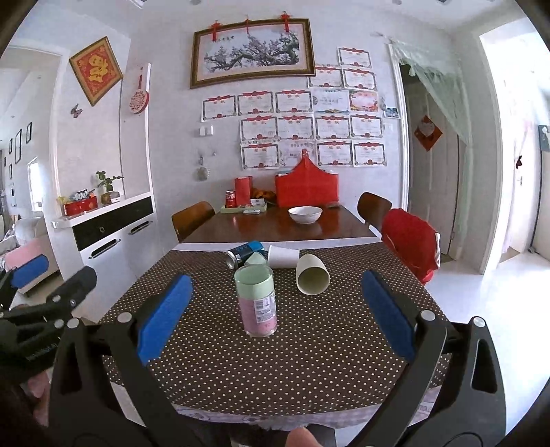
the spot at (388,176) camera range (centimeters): 153.8
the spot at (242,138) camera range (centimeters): 152.8
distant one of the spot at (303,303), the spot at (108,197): spot at (108,197)
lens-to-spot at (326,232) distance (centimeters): 91.5
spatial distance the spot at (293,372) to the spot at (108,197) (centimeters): 154.3
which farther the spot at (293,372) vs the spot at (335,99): spot at (335,99)
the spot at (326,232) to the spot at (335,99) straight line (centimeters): 110.0
